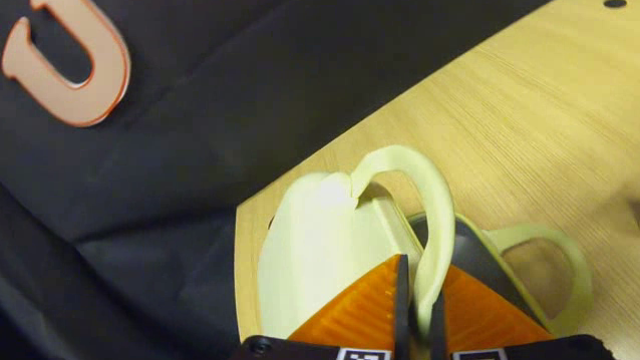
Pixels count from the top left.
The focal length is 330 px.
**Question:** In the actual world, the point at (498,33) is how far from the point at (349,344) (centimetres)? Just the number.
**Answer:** 47.2

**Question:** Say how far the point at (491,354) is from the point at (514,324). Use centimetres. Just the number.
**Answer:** 2.2

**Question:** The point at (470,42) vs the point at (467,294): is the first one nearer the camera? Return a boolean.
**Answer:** False

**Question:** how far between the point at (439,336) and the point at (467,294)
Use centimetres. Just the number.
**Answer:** 2.8

